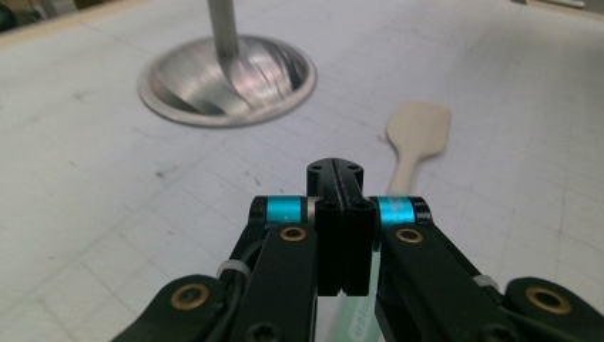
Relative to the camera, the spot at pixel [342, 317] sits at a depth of 0.134 metres.
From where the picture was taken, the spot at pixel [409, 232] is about 0.071 metres away.
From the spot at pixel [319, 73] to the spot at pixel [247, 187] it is 0.142 metres.
